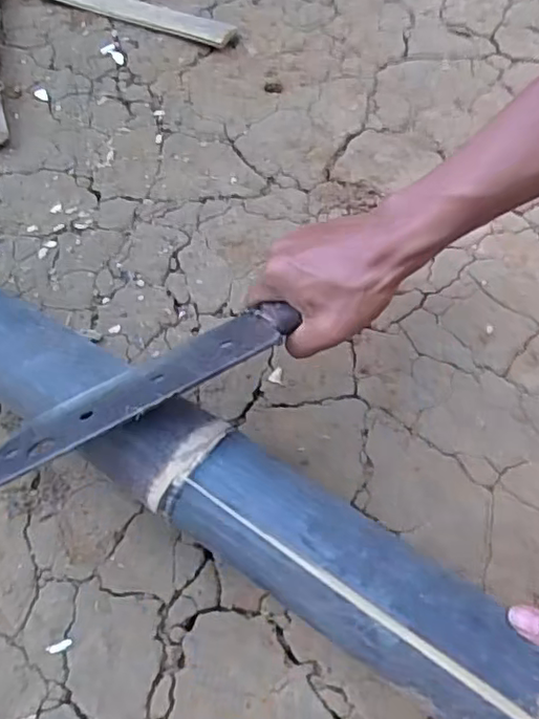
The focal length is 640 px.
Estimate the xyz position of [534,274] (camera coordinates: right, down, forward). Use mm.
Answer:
(247, -81, 609)

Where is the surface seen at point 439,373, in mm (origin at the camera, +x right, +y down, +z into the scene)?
(144, 11, 556)

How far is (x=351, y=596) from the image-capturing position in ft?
1.301

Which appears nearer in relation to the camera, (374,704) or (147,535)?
(374,704)

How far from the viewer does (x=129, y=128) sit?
72.6 centimetres

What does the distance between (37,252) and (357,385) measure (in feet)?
1.137

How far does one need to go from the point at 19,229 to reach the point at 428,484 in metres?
0.471

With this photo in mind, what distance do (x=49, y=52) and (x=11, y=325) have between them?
49.3cm

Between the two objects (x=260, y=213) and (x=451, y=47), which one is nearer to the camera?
(x=260, y=213)

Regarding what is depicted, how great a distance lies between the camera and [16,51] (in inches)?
31.15

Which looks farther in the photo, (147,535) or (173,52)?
(173,52)

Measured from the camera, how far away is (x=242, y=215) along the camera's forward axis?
0.655 meters

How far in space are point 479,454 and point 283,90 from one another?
18.94 inches

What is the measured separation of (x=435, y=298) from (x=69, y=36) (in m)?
0.604

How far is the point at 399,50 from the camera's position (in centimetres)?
77.3

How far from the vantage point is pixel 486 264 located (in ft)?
2.017

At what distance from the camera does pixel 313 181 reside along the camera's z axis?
26.71 inches

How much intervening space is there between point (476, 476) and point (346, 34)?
0.588m

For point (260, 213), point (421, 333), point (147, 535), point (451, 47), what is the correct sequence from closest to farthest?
point (147, 535), point (421, 333), point (260, 213), point (451, 47)

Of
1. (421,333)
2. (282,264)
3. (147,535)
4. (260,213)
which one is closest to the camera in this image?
(282,264)

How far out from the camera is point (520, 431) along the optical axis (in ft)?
1.744

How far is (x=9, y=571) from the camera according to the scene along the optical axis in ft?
1.580

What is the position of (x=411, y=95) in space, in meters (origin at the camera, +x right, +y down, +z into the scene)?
(0.167, -0.311, 0.739)
